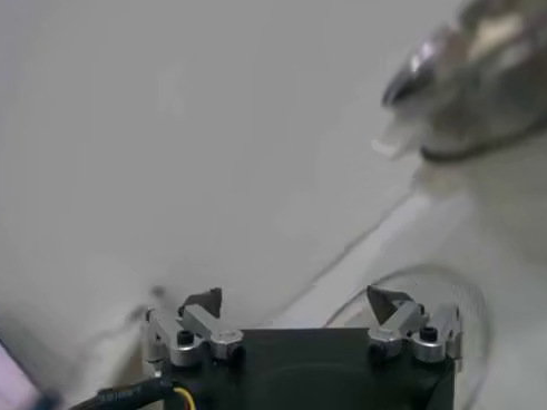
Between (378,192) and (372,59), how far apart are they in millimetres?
246

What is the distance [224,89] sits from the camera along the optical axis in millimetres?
672

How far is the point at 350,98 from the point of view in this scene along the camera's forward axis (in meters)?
0.68

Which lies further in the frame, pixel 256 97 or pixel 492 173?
pixel 256 97

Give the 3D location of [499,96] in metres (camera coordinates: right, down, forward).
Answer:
(0.163, -0.078, 0.260)

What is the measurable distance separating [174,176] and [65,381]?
0.53 m

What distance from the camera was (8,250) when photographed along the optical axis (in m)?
0.74

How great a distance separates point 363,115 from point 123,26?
1.515 feet

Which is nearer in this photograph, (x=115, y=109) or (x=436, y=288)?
(x=436, y=288)

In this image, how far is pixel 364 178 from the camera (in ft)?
2.33

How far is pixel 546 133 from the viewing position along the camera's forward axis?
257 millimetres

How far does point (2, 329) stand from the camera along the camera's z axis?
0.78m

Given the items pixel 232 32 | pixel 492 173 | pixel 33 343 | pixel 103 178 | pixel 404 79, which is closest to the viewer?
pixel 492 173

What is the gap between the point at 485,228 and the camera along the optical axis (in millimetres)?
474

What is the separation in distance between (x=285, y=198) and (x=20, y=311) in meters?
0.61

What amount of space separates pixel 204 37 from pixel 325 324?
0.54 m

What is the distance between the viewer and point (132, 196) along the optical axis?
0.72 m

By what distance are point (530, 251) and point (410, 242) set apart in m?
0.23

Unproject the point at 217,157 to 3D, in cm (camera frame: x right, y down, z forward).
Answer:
(-10.6, -9.0, 69.9)

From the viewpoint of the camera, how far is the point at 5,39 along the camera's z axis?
654 mm

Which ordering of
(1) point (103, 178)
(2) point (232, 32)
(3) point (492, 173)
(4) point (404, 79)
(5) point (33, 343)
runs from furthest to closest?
(5) point (33, 343), (1) point (103, 178), (2) point (232, 32), (4) point (404, 79), (3) point (492, 173)

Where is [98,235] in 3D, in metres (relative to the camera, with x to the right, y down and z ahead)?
(-0.351, 0.061, 0.735)

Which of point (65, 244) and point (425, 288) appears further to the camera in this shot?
point (65, 244)
